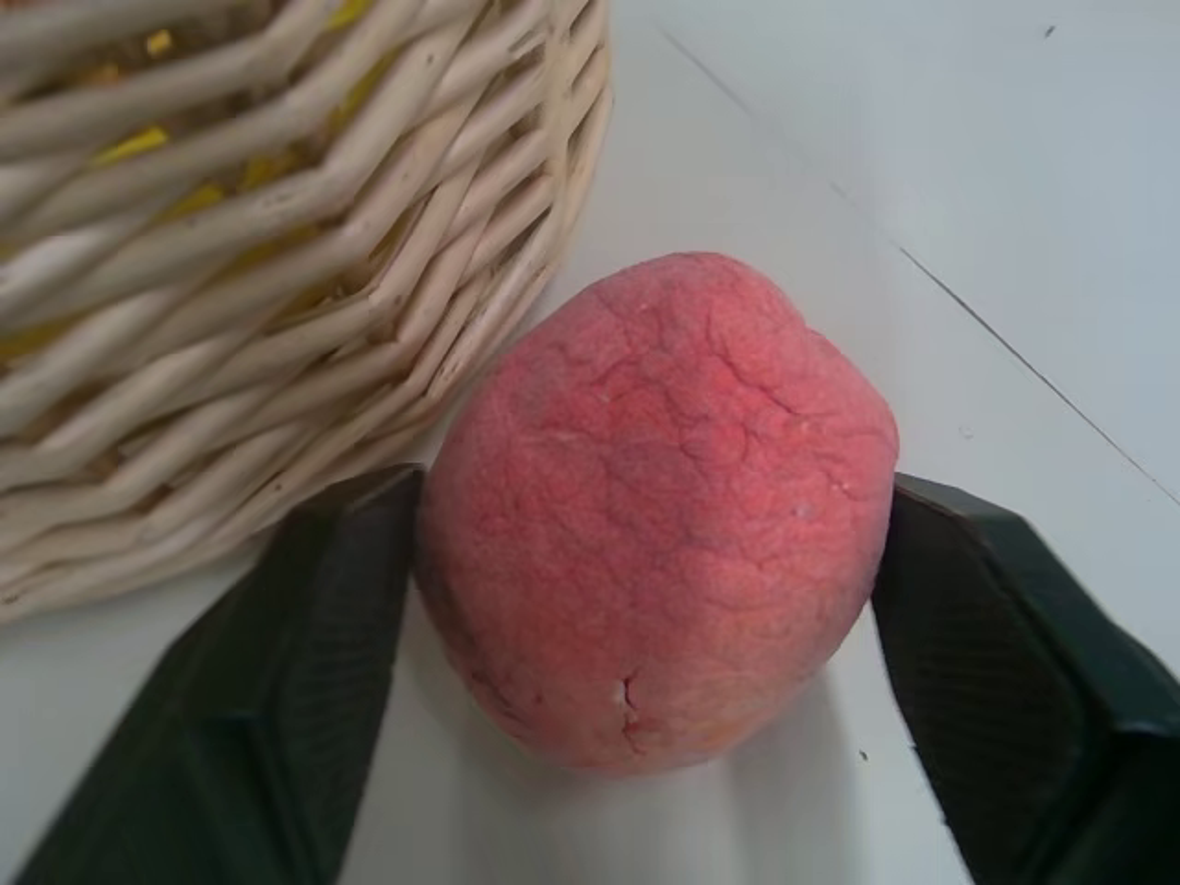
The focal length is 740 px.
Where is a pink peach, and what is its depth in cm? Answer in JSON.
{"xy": [660, 507], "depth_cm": 7.4}
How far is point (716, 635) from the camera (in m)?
0.071
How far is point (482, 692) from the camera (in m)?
0.082
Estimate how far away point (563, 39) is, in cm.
9.4
